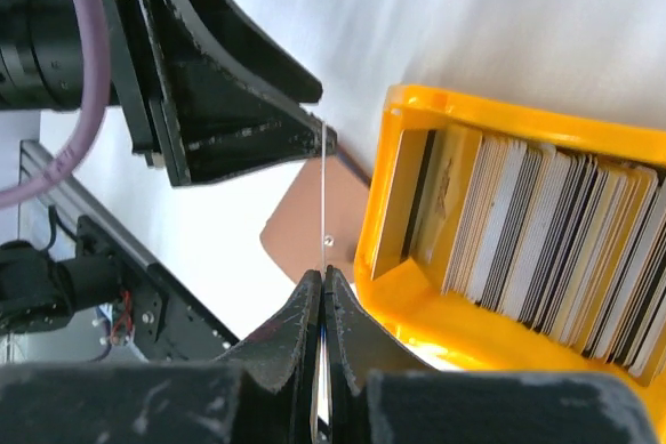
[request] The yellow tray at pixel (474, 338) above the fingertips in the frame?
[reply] no
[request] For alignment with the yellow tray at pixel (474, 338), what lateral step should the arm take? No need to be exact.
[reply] 7 centimetres right
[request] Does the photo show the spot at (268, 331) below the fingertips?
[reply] yes
